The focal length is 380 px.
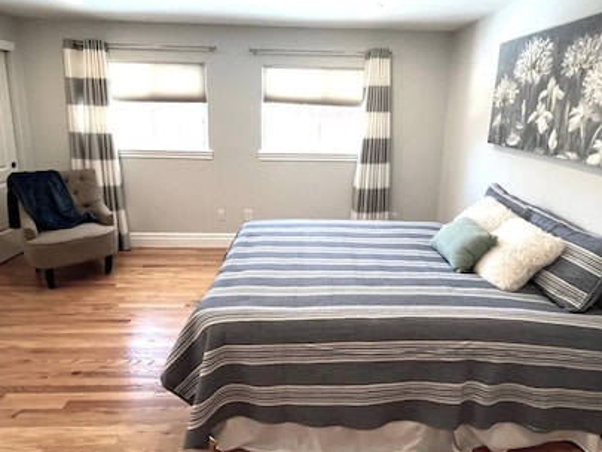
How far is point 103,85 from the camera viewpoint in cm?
371

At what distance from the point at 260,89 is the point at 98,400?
2915 millimetres

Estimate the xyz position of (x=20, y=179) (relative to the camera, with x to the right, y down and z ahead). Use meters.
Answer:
(-2.40, -0.43, 3.37)

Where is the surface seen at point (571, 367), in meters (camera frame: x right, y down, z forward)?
(1.18, 0.60, 1.67)

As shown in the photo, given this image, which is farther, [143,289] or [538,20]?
[143,289]

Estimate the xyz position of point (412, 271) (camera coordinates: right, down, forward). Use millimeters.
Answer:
(632, 238, 2138)

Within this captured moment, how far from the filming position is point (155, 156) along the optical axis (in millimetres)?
4040

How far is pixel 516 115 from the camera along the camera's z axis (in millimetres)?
2425

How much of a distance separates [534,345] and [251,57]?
3.39m

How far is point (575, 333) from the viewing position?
1.65 metres

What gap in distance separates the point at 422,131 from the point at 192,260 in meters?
2.74

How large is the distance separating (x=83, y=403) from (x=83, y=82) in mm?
2980

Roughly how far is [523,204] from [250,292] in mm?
1789

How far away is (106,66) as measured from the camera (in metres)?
3.67

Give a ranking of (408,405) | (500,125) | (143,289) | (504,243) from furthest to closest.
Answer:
(143,289) → (500,125) → (504,243) → (408,405)

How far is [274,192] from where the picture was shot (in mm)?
4169

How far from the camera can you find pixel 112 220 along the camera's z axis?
12.2 feet

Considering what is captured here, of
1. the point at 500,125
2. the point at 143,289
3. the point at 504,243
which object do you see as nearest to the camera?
the point at 504,243

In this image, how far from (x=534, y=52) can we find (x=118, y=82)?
12.3 ft

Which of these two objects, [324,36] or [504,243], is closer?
[504,243]

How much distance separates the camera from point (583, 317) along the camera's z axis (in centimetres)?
170

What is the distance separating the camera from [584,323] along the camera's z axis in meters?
1.67
